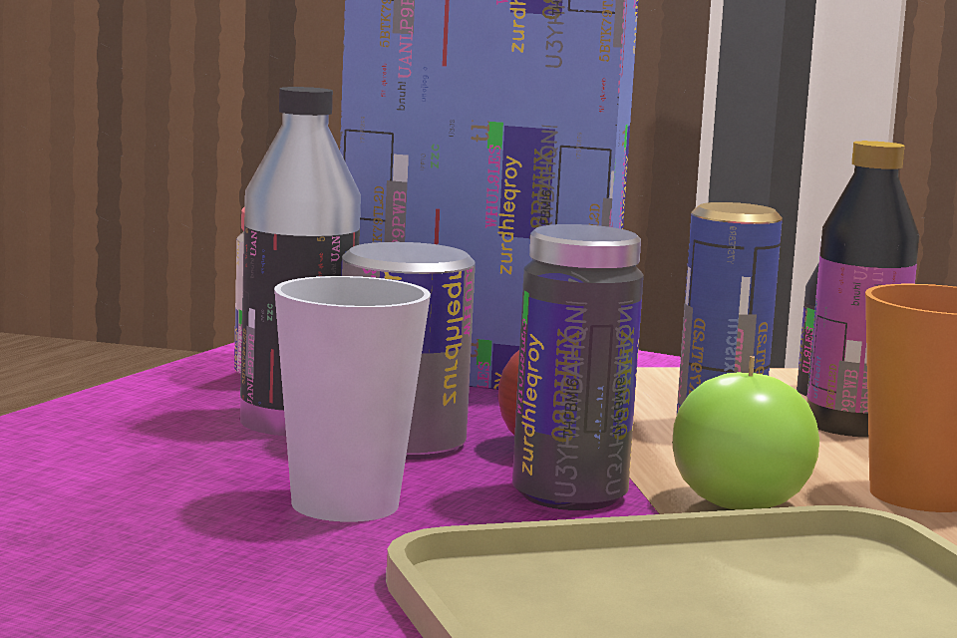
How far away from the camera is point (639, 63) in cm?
422.3

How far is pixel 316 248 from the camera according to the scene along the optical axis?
1015mm

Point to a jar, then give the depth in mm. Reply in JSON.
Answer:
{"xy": [577, 366], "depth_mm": 906}

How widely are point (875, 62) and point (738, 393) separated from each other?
2.739m

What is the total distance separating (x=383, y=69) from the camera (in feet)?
3.734

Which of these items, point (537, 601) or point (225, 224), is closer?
point (537, 601)

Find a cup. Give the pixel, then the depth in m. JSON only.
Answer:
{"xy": [349, 390], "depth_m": 0.872}

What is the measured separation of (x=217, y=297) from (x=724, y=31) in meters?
2.366

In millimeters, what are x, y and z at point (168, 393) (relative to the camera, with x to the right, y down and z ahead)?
(-190, 46, 1116)

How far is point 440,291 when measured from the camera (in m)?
0.983

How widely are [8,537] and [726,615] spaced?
13.08 inches

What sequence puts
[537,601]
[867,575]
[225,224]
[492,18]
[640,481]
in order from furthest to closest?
[225,224]
[492,18]
[640,481]
[867,575]
[537,601]

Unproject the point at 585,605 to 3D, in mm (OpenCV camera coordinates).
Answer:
(46, 124, 788)

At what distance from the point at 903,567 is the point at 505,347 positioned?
364mm

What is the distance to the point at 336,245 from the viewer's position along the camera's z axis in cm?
102.1

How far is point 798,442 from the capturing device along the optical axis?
0.912 meters

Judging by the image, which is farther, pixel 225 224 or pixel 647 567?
pixel 225 224

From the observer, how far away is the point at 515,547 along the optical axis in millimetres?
849

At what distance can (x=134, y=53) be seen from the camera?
4.469m
